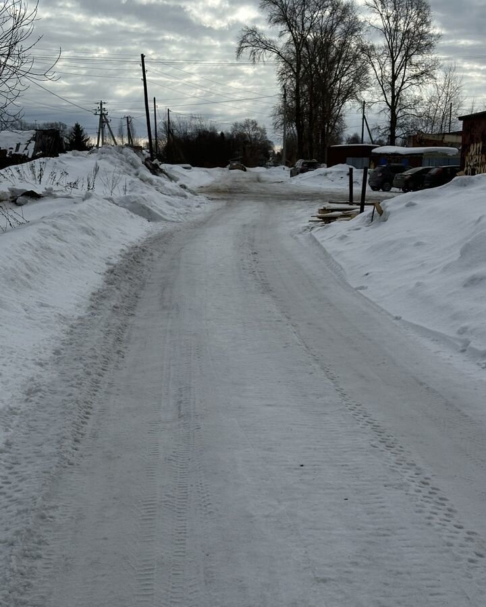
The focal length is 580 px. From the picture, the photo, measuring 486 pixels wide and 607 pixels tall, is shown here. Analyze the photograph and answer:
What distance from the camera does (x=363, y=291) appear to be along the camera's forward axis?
345 inches

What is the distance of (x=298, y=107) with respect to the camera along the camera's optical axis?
165ft

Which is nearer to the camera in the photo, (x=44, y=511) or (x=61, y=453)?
(x=44, y=511)

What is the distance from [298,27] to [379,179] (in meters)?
22.7

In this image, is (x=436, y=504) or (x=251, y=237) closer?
(x=436, y=504)

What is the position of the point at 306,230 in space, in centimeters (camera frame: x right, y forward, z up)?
(169, 1549, 196)

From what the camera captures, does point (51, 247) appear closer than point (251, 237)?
Yes

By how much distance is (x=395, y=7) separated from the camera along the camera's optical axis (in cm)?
4731

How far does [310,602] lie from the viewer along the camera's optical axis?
8.43 ft

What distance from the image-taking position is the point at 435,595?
2609 millimetres

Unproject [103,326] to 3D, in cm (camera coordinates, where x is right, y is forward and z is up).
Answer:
(-165, 682, -27)

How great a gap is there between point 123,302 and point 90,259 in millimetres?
2585

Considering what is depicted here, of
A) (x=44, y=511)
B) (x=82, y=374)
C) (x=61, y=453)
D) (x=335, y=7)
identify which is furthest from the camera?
(x=335, y=7)

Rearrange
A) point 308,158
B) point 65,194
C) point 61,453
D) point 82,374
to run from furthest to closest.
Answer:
point 308,158 > point 65,194 > point 82,374 > point 61,453

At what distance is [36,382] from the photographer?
5.08 metres

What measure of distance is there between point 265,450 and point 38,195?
14.5 meters

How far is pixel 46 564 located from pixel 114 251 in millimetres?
8983

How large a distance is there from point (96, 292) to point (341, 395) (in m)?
4.65

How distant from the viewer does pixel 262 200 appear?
2634 cm

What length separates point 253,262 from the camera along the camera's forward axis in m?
10.8

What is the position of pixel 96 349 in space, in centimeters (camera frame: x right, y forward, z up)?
(-152, 600, -48)

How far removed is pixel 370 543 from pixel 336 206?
51.0 ft

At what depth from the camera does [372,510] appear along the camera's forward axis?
10.7 ft
